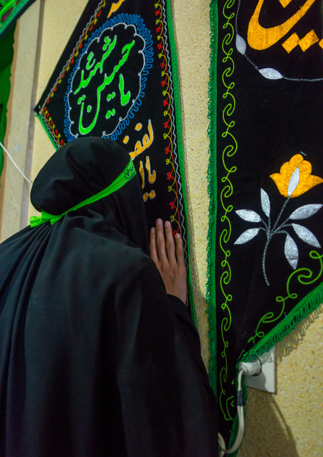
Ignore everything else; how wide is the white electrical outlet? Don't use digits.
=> three inches
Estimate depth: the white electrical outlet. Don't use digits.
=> twenty-nine inches
